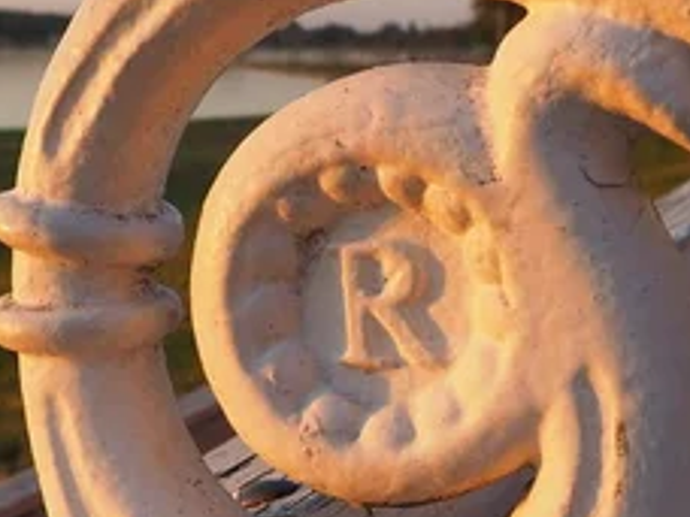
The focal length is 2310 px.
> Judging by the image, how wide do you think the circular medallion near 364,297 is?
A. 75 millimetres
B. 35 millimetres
A.
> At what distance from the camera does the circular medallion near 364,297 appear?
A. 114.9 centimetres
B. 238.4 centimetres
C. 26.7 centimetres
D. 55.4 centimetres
D.
